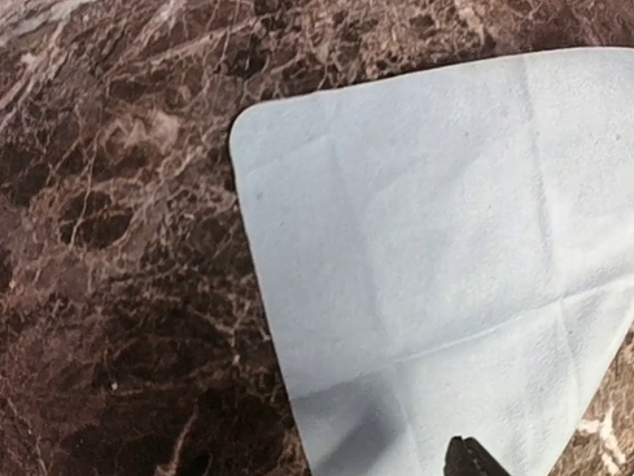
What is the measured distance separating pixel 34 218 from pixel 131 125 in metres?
0.035

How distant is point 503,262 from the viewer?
0.118 meters

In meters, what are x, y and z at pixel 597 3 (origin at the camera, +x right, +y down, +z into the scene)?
(0.106, -0.089, 0.129)

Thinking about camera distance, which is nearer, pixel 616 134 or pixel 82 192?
pixel 82 192

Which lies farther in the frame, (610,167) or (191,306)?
(610,167)

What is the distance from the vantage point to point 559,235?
0.122 meters

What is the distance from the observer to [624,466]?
0.127 metres

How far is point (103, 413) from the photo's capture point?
0.331 feet

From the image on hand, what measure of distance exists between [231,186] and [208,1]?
5.2cm

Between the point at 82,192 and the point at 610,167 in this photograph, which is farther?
the point at 610,167

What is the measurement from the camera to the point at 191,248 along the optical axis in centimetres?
10.6

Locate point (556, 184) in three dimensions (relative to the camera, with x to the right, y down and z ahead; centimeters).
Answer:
(7.3, -1.6, 12.2)

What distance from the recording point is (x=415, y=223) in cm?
11.5

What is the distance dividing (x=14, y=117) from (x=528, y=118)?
0.148 meters

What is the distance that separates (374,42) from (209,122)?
5.0cm

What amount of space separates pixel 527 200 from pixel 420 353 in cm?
5.4

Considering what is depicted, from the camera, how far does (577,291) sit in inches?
4.84

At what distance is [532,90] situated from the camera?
12.2cm

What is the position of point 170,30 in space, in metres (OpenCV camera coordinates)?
(-0.039, -0.055, 0.106)

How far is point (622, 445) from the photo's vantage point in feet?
0.417

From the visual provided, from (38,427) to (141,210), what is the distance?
0.067 metres
